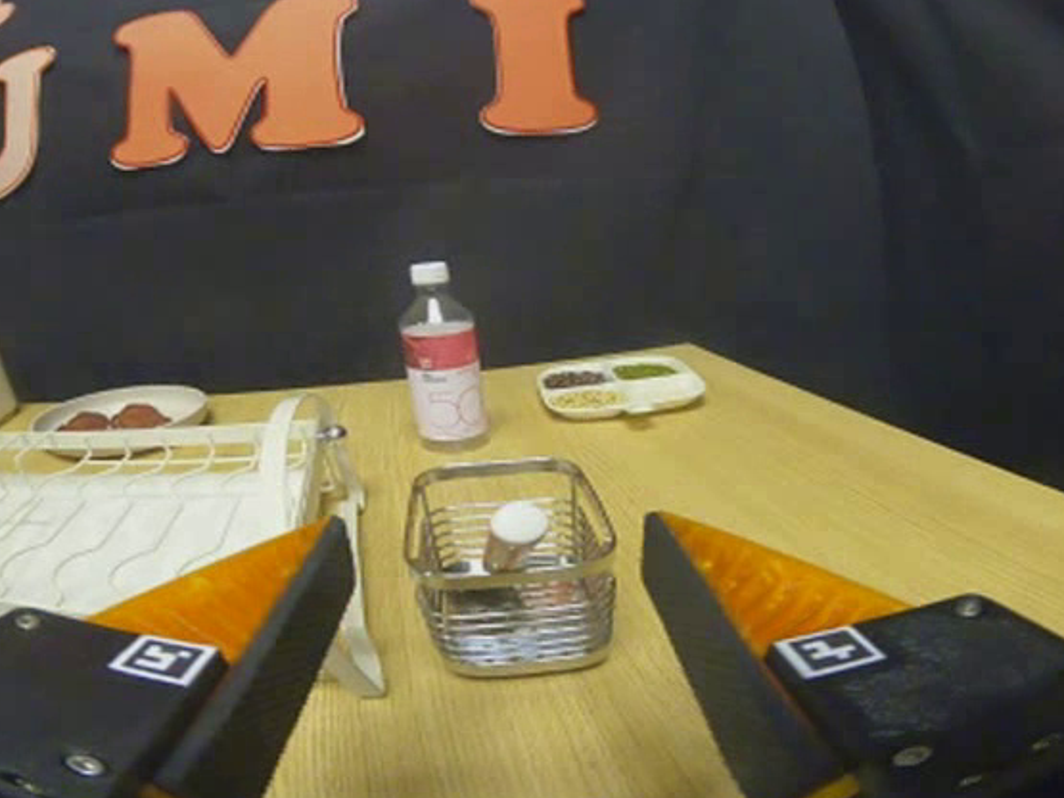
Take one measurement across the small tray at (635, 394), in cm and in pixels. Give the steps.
Real size ≈ 16.2 cm
Edges: (538, 394), (699, 378)
Apparent size = √((699 - 538)² + (394 - 378)²) = 162 px
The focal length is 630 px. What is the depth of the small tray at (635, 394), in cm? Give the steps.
Depth = focal length · real size / apparent size = 630 · 16.2 / 162 = 63.0 cm
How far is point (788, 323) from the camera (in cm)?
84.2
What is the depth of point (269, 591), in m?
0.112
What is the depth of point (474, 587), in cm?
21.9
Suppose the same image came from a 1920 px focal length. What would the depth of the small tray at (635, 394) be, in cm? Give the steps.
Depth = focal length · real size / apparent size = 1920 · 16.2 / 162 = 192.0 cm
